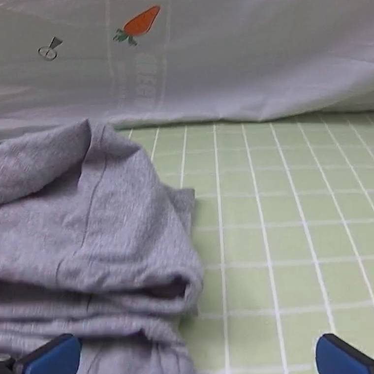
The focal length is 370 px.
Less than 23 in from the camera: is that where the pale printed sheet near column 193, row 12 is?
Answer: Yes.
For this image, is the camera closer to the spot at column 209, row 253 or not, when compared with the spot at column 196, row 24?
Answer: Yes.
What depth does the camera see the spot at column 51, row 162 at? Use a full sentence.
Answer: The depth of the spot at column 51, row 162 is 12.1 in.
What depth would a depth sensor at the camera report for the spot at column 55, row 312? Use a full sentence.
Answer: Measured from the camera, the spot at column 55, row 312 is 9.2 in away.
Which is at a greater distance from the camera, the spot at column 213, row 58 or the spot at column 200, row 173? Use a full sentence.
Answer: In this photo, of the spot at column 213, row 58 and the spot at column 200, row 173, the more distant one is the spot at column 213, row 58.
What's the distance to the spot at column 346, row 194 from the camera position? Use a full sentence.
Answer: The camera depth at the spot at column 346, row 194 is 13.8 in.
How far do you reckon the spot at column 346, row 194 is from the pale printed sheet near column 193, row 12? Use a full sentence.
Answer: A string stretched from the spot at column 346, row 194 to the pale printed sheet near column 193, row 12 would measure 11.1 in.
